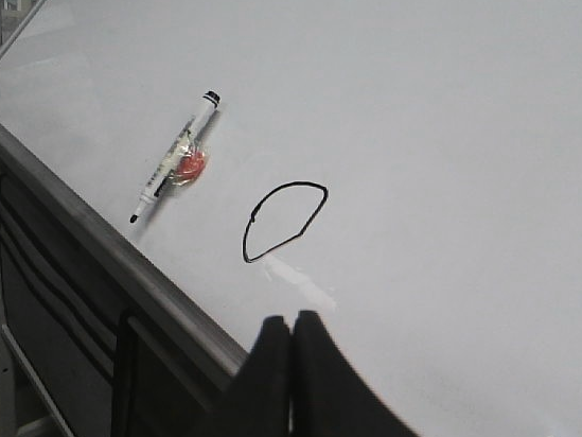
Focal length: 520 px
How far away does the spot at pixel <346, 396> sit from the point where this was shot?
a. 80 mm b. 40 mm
a.

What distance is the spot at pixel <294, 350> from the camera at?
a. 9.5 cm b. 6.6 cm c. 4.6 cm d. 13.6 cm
a.

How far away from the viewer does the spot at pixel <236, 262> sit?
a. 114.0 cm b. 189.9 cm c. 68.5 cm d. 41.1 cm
d.

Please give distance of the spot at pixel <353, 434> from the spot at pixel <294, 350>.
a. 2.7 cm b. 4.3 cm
a.

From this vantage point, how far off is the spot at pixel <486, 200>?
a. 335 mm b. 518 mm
a.

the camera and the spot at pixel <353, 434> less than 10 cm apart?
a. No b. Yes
b.

